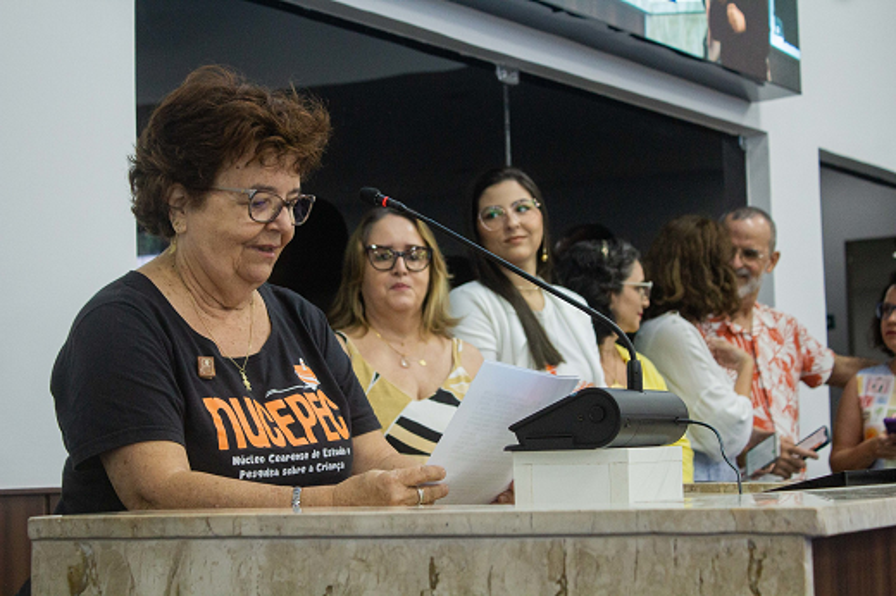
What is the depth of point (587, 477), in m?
1.34
